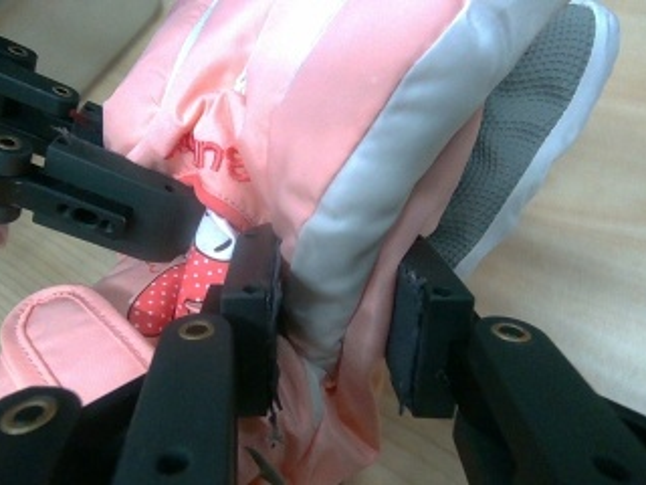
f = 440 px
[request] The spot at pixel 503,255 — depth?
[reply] 181 millimeters
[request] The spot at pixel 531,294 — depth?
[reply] 172 millimeters
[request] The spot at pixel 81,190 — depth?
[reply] 100 millimeters
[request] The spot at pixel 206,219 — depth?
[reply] 92 millimeters
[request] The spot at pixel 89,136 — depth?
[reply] 115 millimeters
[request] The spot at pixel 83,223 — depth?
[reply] 100 millimeters
